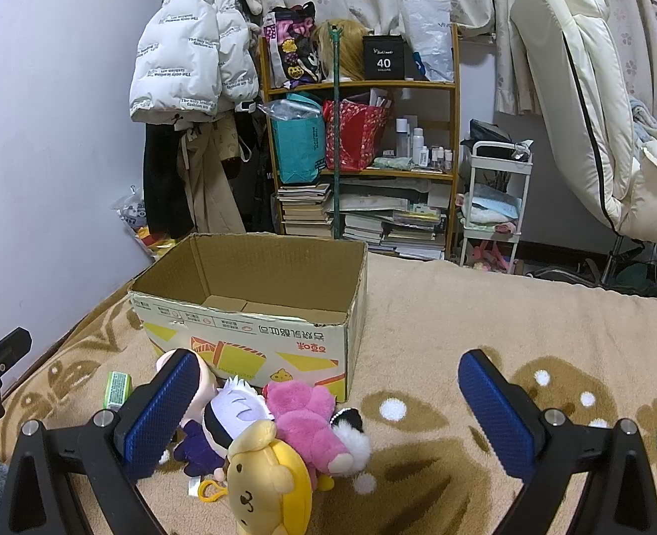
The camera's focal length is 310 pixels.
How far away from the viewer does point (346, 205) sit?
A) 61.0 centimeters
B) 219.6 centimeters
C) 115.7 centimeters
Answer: C
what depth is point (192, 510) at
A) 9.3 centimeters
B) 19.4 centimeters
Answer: B
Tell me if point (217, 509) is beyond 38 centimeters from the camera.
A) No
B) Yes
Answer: A
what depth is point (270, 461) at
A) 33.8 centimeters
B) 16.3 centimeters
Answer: B
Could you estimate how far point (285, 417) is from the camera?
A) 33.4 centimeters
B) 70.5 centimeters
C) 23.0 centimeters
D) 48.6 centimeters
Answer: C
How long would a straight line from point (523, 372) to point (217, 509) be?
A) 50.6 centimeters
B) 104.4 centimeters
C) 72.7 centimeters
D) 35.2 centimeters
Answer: D
